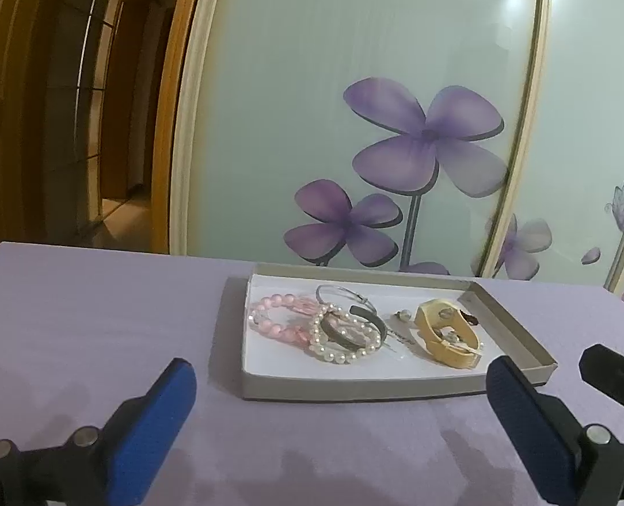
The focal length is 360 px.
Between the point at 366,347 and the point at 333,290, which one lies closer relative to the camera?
the point at 366,347

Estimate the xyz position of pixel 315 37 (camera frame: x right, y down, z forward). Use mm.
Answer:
(-2, -457, 649)

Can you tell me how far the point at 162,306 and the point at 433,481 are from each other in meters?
0.293

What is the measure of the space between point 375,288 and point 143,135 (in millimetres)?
3339

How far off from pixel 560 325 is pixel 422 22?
690 mm

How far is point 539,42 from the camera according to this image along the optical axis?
67.6cm

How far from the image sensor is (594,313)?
47.0 centimetres

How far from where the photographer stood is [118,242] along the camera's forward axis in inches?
90.15

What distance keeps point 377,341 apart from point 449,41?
0.730 m

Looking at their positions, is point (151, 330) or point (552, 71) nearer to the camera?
point (151, 330)

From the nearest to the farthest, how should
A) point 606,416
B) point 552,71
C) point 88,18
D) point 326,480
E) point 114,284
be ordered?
point 326,480
point 606,416
point 114,284
point 552,71
point 88,18

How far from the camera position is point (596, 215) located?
98.1 centimetres

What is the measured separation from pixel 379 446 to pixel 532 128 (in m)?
0.916

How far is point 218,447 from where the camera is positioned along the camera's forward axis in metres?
0.198

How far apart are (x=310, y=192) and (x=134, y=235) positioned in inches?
84.15

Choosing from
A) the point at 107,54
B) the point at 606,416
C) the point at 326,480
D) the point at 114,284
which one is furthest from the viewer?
the point at 107,54

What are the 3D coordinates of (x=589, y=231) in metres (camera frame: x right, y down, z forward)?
(1.009, -0.090, 1.004)

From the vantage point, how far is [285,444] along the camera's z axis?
0.210m

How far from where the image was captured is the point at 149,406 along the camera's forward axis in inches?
3.19

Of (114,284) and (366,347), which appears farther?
(114,284)

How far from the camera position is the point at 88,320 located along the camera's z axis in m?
0.289

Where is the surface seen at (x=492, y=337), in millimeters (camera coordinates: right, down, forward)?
(209, 98, 365)

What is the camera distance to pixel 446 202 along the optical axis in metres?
0.842
